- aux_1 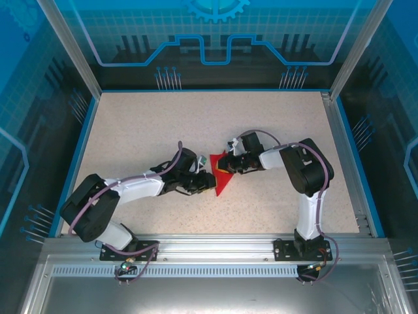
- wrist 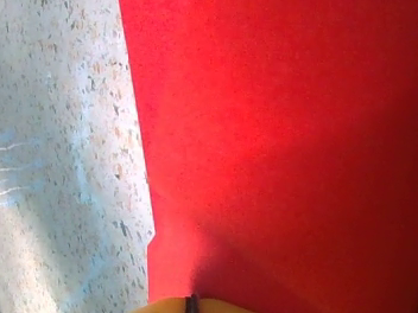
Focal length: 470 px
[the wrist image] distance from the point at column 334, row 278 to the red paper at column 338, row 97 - 2.6cm
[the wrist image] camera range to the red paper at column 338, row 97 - 6.4cm
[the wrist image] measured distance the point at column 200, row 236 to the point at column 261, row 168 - 2.6cm
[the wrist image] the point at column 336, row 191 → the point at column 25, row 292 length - 27.9cm
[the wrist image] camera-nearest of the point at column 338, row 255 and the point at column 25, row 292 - The point at column 338, row 255
